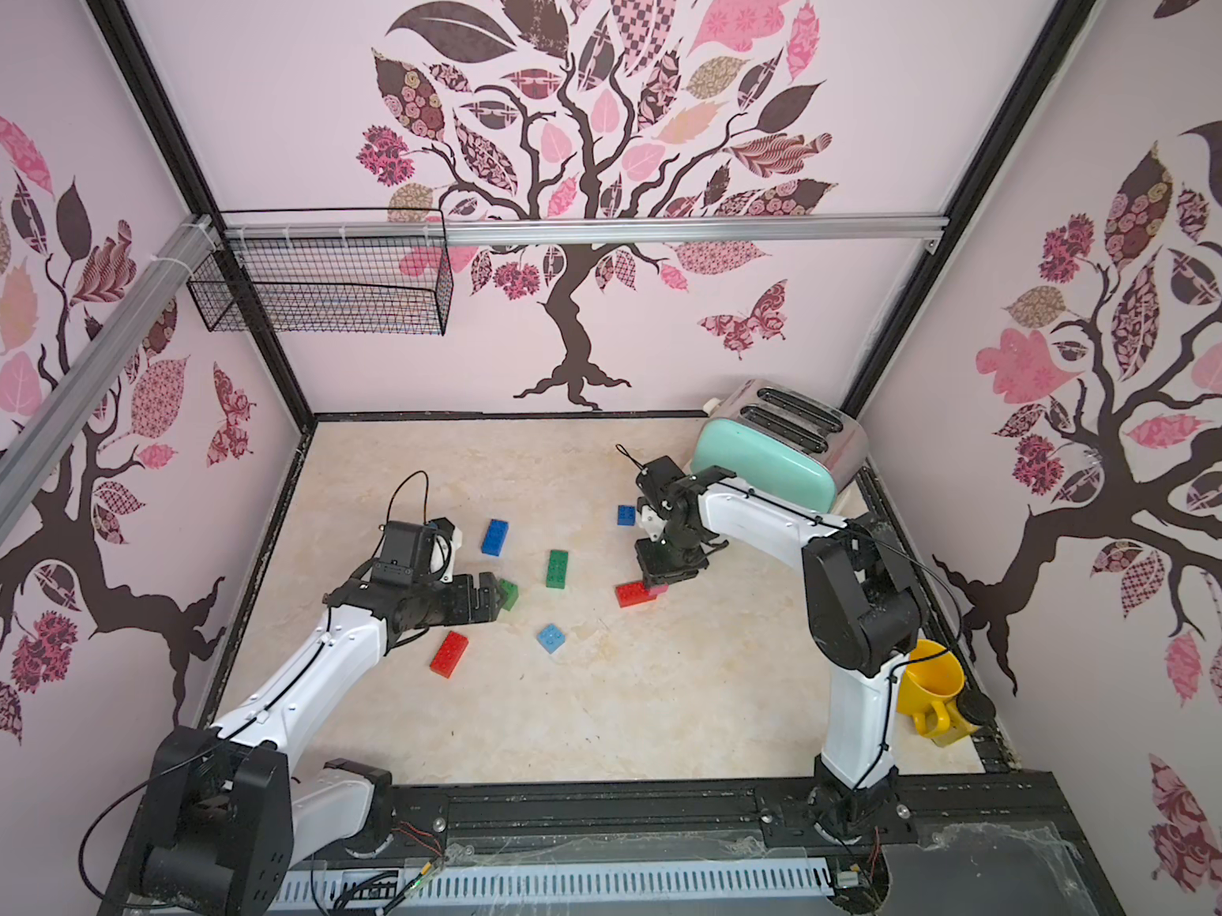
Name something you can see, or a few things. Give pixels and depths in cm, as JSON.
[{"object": "red lego brick", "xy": [445, 660], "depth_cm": 88.3}, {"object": "long green lego brick", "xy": [556, 560], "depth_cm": 100.0}, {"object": "long blue lego brick", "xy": [494, 543], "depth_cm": 101.4}]
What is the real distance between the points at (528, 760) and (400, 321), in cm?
67.3
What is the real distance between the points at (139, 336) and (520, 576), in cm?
64.2
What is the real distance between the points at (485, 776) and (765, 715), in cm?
41.3
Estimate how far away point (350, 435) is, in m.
1.21
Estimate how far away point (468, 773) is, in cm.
79.8
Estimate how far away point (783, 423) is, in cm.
97.3
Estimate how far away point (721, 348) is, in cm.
117.6
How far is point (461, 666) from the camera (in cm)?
89.8
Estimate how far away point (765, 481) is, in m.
0.94
